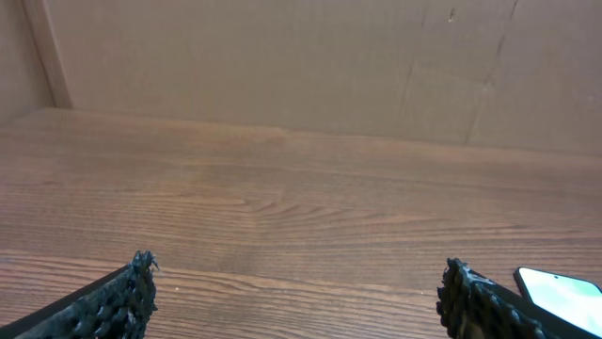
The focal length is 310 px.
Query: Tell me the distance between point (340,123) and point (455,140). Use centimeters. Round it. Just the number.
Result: 24
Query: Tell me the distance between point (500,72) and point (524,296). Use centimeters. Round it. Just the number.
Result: 42
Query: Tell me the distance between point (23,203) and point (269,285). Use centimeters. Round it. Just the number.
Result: 33
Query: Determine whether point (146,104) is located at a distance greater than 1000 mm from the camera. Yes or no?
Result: no
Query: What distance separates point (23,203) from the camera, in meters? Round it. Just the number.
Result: 0.37
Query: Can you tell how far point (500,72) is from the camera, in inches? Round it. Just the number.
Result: 22
